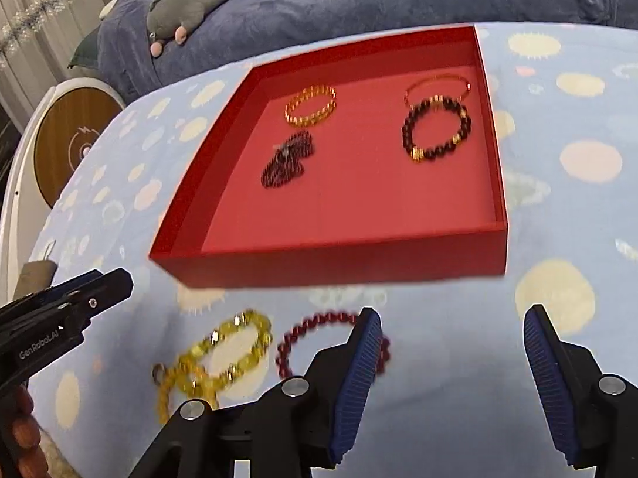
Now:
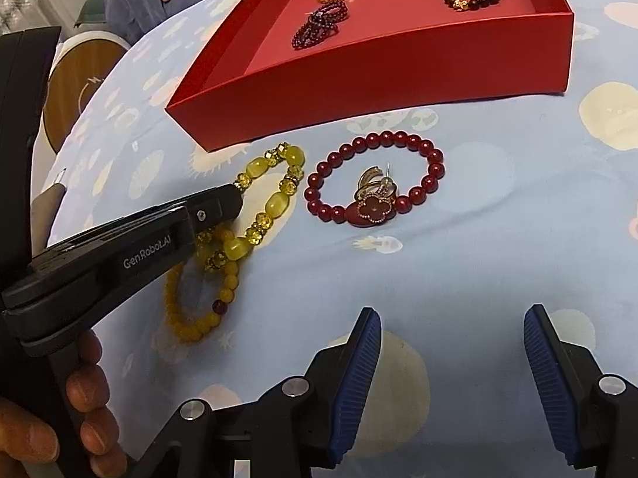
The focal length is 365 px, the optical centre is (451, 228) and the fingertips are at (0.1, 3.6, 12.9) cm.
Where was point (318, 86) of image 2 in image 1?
[281, 268]
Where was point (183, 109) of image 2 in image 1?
[159, 260]
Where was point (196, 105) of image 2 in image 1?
[170, 260]
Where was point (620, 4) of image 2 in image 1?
[577, 146]
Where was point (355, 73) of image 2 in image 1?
[312, 263]
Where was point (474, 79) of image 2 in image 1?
[421, 267]
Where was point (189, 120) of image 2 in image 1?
[167, 265]
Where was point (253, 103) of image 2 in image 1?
[225, 267]
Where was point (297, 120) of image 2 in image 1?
[266, 282]
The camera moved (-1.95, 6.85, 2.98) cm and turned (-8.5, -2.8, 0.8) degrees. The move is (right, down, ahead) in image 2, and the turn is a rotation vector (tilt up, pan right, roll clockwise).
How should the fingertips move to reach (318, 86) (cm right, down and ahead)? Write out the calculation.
Same point in image 1: (281, 268)
Lens distortion: too large to triangulate
Depth ≈ 17.1 cm
Right of the camera ≈ -7.0 cm
Down from the camera ≈ -7.4 cm
Offset = (right, down, depth) - fingertips = (-7.0, -7.4, 17.1) - (0.1, 3.6, 12.9) = (-7.1, -11.0, 4.2) cm
Would the fingertips close on that exact spot? no
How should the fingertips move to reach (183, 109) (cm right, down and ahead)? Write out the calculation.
Same point in image 1: (159, 260)
Lens distortion: too large to triangulate
Depth ≈ 17.0 cm
Right of the camera ≈ -16.5 cm
Down from the camera ≈ -7.3 cm
Offset = (right, down, depth) - fingertips = (-16.5, -7.3, 17.0) - (0.1, 3.6, 12.9) = (-16.6, -10.9, 4.1) cm
Would the fingertips close on that exact spot? no
